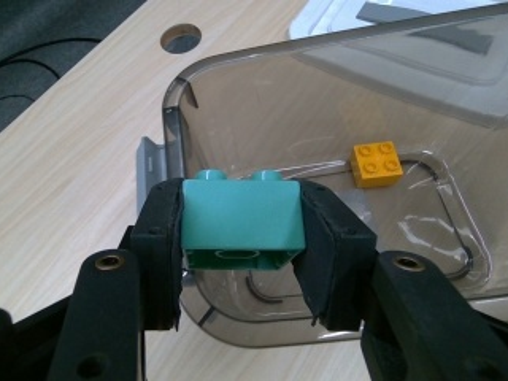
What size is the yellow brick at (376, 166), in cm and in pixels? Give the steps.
Actual size ≈ 3.7 cm
Opposite edges: (373, 143), (379, 187)
Size in the image = sqrt((379 - 373)^2 + (187 - 143)^2) = 44 px
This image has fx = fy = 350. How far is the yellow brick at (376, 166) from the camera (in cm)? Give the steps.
Distance = focal length * actual size / size in the image = 350 * 3.7 / 44 = 29.4 cm
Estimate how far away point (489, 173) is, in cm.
28.7
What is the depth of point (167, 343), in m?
0.266
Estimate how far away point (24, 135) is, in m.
0.374
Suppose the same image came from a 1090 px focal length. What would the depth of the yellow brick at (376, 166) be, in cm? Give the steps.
Distance = focal length * actual size / size in the image = 1090 * 3.7 / 44 = 91.7 cm
